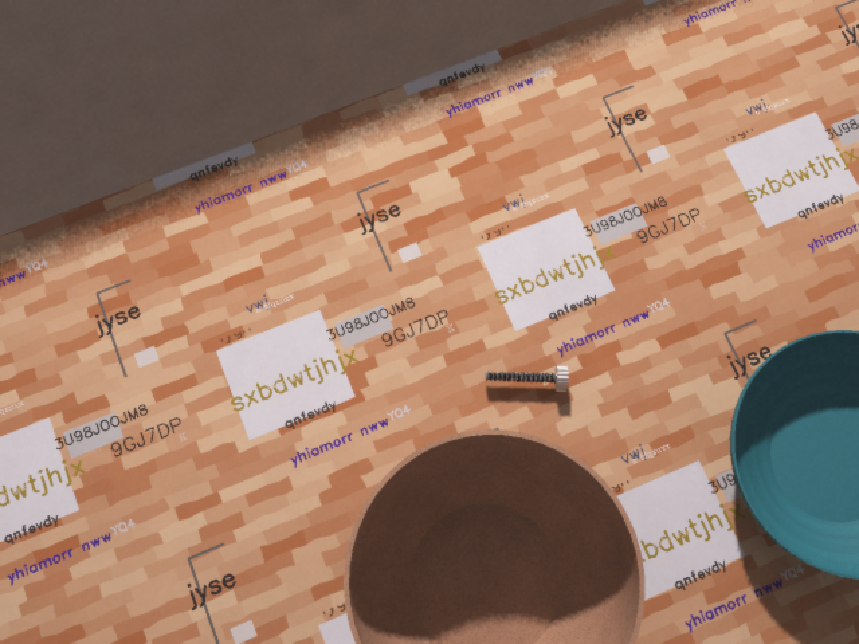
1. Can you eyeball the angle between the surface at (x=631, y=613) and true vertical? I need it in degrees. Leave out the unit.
4
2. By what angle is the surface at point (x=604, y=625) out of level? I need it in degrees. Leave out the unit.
68
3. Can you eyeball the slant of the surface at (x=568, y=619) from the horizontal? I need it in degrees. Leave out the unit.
45
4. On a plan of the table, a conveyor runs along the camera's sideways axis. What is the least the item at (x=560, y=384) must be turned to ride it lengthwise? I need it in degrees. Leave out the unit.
2
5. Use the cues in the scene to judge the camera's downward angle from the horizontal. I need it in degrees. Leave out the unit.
75
